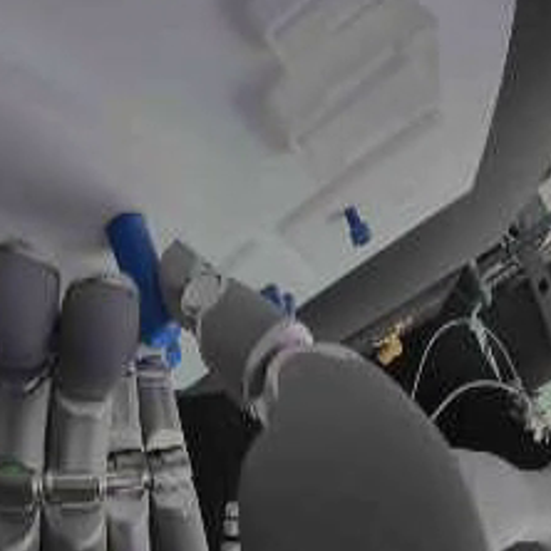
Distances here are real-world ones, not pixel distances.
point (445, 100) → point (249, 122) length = 119 mm
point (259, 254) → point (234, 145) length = 91 mm
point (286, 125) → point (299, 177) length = 37 mm
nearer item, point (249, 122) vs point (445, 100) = point (249, 122)
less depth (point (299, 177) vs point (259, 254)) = point (299, 177)
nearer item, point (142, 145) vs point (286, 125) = point (142, 145)
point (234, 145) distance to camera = 139 mm
